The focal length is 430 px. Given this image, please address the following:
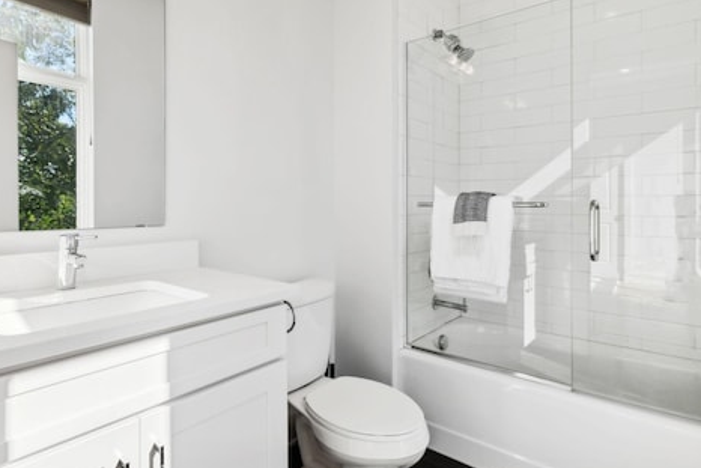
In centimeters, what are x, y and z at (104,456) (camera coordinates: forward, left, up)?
(89, 49, -44)

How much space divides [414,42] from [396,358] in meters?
1.53

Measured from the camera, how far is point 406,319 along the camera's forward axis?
7.03 ft

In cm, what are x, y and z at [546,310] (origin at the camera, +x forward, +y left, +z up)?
(211, -95, -37)

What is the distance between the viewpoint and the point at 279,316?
125 cm

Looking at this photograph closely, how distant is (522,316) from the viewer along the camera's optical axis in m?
2.12

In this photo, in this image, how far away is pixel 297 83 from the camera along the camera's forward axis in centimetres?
202

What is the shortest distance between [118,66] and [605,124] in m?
1.96

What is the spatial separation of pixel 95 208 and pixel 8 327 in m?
0.56

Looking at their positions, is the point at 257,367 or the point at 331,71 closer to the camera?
the point at 257,367

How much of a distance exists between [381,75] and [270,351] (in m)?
1.40

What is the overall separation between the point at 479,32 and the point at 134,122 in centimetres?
170

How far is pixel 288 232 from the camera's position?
202cm

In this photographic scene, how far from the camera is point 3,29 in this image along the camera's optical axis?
1155 millimetres

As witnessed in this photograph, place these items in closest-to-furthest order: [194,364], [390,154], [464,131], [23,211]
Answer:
[194,364] → [23,211] → [390,154] → [464,131]

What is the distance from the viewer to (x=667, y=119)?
1812mm

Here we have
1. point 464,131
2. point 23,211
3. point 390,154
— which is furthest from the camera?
point 464,131

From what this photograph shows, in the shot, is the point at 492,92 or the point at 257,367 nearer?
the point at 257,367

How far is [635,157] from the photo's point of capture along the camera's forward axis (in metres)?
1.87

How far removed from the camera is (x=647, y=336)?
1912 millimetres

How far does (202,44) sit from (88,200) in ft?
2.38

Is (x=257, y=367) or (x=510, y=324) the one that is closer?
(x=257, y=367)

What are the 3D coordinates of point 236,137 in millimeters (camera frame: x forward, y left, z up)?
(1763, 468, 401)
